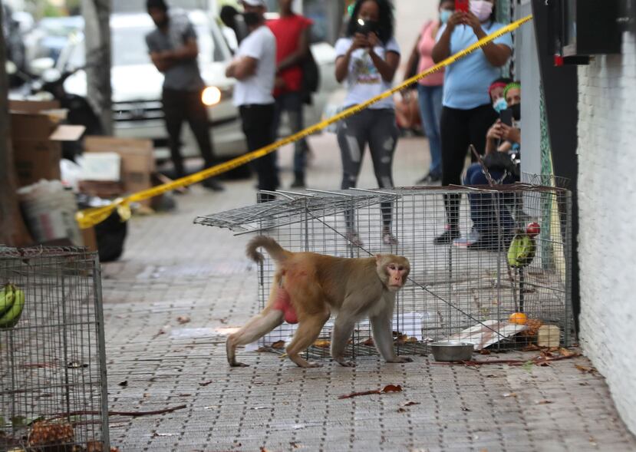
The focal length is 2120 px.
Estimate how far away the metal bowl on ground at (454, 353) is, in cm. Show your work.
Edges: (430, 351), (473, 352)
Physical span ~ 26.0 cm
Span in the image = sqrt((473 - 430)**2 + (352 - 351)**2) = 43 px
Depth = focal length * physical span / span in the image = 2120 * 26.0 / 43 = 1281.9 cm
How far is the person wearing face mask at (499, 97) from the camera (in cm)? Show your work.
Edges: (503, 77), (497, 112)
Physical span ~ 30.7 cm
Span in the image = sqrt((503 - 497)**2 + (112 - 77)**2) = 36 px
Depth = focal length * physical span / span in the image = 2120 * 30.7 / 36 = 1807.9 cm
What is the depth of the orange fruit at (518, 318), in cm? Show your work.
Edges: (508, 318), (528, 320)
Physical span ~ 12.6 cm
Span in the image = sqrt((528 - 508)**2 + (320 - 318)**2) = 20 px
Depth = focal length * physical span / span in the image = 2120 * 12.6 / 20 = 1335.6 cm
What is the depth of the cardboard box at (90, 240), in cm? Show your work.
Edges: (88, 227), (92, 250)
Physical span ~ 22.5 cm
Span in the image = sqrt((92 - 88)**2 + (250 - 227)**2) = 23 px
Depth = focal length * physical span / span in the image = 2120 * 22.5 / 23 = 2073.9 cm
